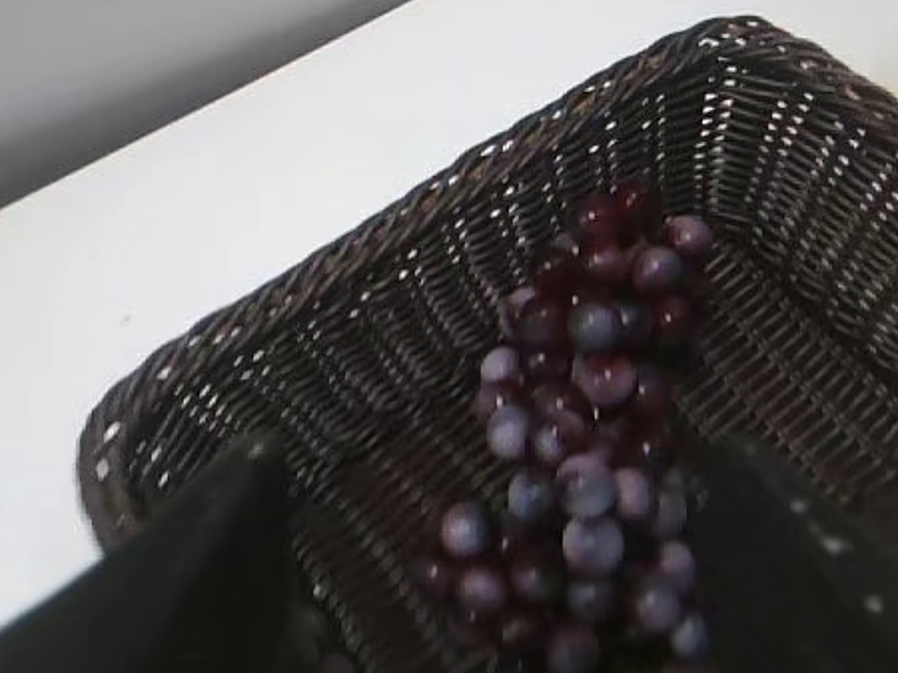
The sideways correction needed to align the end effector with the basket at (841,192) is thirteen centimetres right.
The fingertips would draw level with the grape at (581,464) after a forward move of nineteen centimetres.
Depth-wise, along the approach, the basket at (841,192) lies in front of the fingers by twenty-four centimetres.
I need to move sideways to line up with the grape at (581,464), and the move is three centimetres right.
